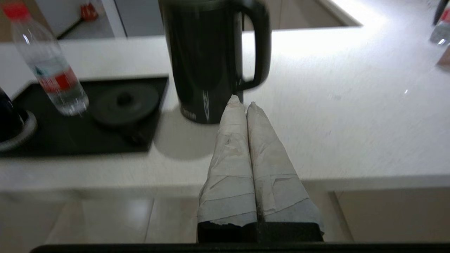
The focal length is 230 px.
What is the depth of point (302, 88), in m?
0.521
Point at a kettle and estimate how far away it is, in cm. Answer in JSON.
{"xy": [207, 52], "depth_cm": 34.5}
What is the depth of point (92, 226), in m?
1.203
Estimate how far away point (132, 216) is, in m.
1.236
